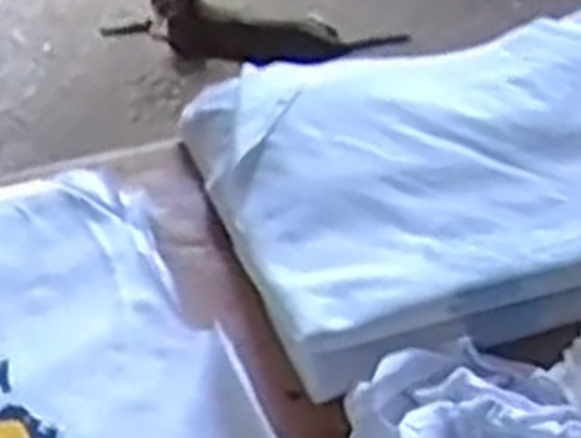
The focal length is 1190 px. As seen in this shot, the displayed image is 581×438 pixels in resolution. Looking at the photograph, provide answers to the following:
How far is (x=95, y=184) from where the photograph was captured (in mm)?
1048

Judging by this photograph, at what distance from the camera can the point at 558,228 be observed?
982mm

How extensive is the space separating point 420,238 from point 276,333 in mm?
142

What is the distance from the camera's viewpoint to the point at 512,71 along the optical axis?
3.719 feet

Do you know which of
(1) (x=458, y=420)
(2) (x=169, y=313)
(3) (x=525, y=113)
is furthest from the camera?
(3) (x=525, y=113)

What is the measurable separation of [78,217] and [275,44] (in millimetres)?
1809

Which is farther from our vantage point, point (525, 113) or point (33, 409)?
point (525, 113)

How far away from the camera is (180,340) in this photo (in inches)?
36.20

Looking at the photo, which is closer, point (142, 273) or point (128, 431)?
point (128, 431)

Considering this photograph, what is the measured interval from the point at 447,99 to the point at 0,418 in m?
0.497

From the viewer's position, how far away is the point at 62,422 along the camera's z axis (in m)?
0.866

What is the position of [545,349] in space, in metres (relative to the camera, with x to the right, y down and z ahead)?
(0.196, 0.100, 0.905)

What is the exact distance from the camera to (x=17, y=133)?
2499mm

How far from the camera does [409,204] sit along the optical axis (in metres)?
1.003

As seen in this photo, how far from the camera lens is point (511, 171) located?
102.9cm

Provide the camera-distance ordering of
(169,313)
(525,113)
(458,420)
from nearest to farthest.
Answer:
1. (458,420)
2. (169,313)
3. (525,113)

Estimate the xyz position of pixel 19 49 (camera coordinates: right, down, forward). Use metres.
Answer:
(-0.617, -0.383, 2.809)

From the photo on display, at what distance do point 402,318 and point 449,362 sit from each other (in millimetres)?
49

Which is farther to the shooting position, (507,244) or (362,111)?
(362,111)

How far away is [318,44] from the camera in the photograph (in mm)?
2848

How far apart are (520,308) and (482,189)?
127 mm

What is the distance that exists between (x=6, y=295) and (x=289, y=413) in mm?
253

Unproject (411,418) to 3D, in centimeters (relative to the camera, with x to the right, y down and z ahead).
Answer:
(8.6, 14.3, 84.7)
